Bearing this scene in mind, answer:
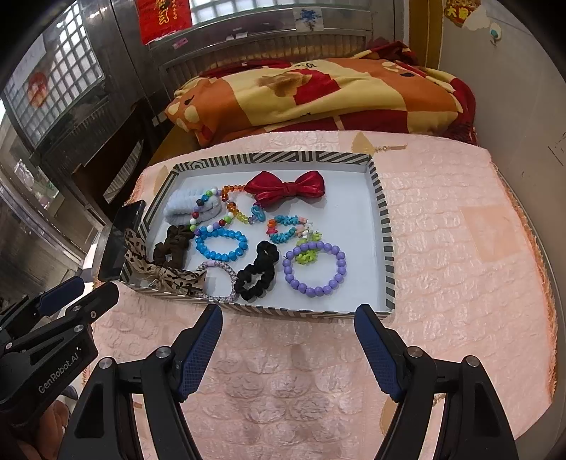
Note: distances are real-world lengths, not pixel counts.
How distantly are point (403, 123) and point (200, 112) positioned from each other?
37.6cm

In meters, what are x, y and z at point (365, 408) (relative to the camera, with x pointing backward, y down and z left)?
(-0.161, 0.154, -0.078)

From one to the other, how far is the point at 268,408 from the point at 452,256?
0.283 meters

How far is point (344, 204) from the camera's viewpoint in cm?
28.0

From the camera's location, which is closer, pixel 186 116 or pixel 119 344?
pixel 119 344

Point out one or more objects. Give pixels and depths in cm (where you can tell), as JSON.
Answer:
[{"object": "pink cloth", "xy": [460, 268], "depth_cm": 21.6}, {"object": "purple bracelet", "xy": [314, 266]}, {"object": "white scrunchie", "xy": [184, 207], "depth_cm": 27.3}, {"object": "amber strand", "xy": [233, 207]}, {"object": "tray", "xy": [383, 226], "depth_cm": 22.9}, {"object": "multicolour strand", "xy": [209, 209]}]

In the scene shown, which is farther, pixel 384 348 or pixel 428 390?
pixel 384 348

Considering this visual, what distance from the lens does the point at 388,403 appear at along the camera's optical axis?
160 millimetres

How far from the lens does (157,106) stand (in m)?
0.513

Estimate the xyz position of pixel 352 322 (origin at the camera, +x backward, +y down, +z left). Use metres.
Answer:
(-0.207, 0.075, -0.069)

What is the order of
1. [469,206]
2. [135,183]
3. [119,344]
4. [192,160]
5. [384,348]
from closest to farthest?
[384,348] → [119,344] → [469,206] → [192,160] → [135,183]

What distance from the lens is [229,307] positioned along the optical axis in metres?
0.219

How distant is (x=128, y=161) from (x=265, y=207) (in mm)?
479

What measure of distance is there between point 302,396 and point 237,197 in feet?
0.886

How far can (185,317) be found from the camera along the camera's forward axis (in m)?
0.231

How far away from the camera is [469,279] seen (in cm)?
20.6

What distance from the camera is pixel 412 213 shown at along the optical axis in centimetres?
26.4

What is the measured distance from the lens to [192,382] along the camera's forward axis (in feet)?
0.222
